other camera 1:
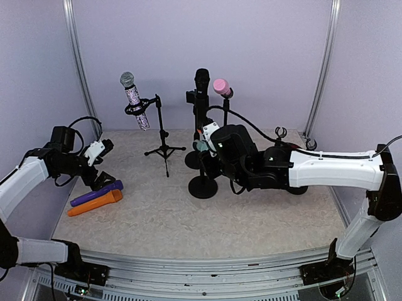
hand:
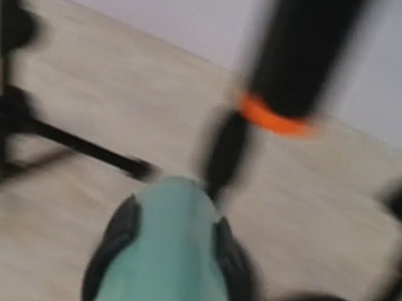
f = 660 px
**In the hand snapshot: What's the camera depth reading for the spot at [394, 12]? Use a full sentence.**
In camera coordinates, the spot at [394, 12] has a depth of 53 cm.

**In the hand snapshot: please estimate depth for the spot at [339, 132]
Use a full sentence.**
The estimated depth of the spot at [339, 132] from the camera is 59 cm.

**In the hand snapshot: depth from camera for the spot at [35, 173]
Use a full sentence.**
The camera is separated from the spot at [35, 173] by 47 cm.

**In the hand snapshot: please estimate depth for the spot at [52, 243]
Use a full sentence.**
The distance between the lens and the spot at [52, 243] is 43 cm.

